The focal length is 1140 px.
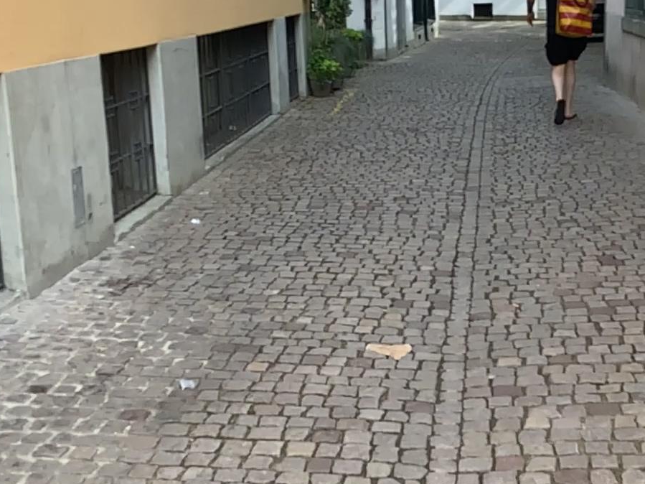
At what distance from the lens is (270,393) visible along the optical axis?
4.09 meters

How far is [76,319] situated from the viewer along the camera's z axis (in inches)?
195

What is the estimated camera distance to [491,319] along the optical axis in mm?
4834

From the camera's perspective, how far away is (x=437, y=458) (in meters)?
3.52

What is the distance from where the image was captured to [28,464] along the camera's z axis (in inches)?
140
